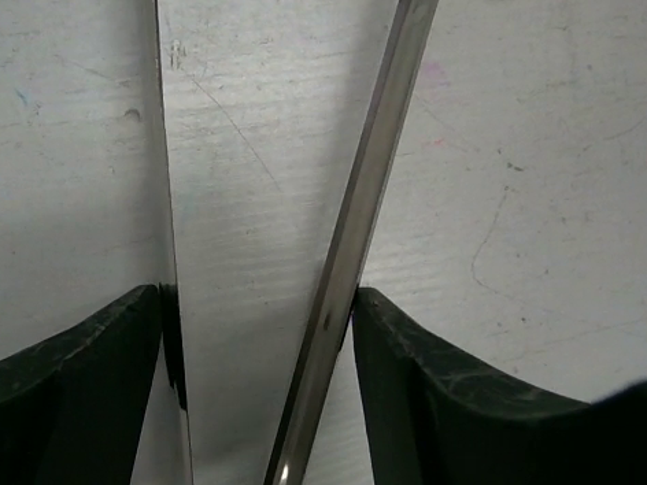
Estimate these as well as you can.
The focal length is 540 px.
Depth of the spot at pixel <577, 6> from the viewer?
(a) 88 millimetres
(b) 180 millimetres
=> (b) 180 millimetres
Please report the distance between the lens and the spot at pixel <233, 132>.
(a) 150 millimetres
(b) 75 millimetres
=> (a) 150 millimetres
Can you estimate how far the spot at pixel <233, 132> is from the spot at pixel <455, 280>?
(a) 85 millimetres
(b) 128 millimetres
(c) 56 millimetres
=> (a) 85 millimetres
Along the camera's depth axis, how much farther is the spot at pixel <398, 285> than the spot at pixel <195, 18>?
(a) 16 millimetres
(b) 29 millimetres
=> (b) 29 millimetres
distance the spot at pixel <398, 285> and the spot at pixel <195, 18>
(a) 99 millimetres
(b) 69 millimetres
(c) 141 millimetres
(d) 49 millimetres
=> (a) 99 millimetres
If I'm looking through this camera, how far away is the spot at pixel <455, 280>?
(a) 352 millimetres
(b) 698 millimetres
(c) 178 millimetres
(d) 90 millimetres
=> (c) 178 millimetres
